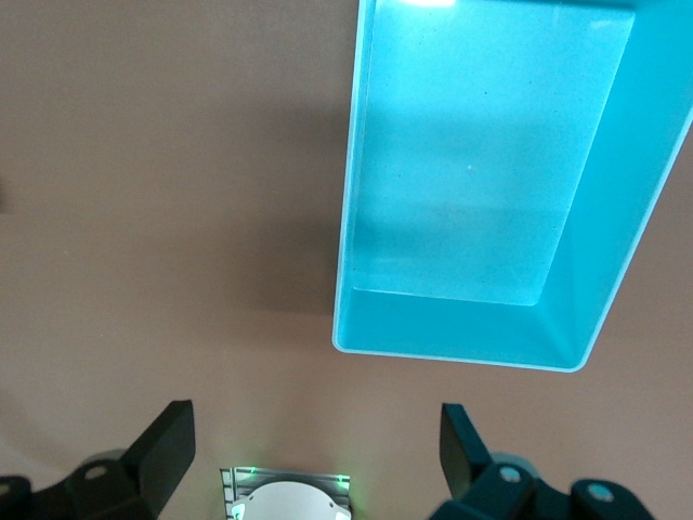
Is the spot at pixel (158, 72) nearer the camera than the spot at pixel (101, 320) is?
Answer: Yes.
Give me the difference in range between the spot at pixel (579, 151) and the spot at pixel (352, 153), the first being farther. A rough figure will do. Spell it out.
Answer: Three inches.
Along the viewing direction, how far away is the spot at pixel (473, 152)? A rough figure will do. Spell it out.
Answer: Sixteen inches.
Next, the distance between the spot at pixel (101, 320) and the spot at pixel (342, 499). A rough figure will do. Spell it out.
Answer: Eighteen inches.
If you measured straight from the spot at pixel (473, 152) to the spot at pixel (579, 151) with a ruler, what would you get? A rough figure will do. Spell it out.
Answer: Four inches.
What is the depth value of the spot at pixel (454, 70)? A rough figure will do. Spell it out.
Answer: Fifteen inches.
Roughly how far is the spot at pixel (454, 70) from the spot at pixel (352, 153) in the actual scene? A rough figure will do. Spell it out.
Answer: Six inches.
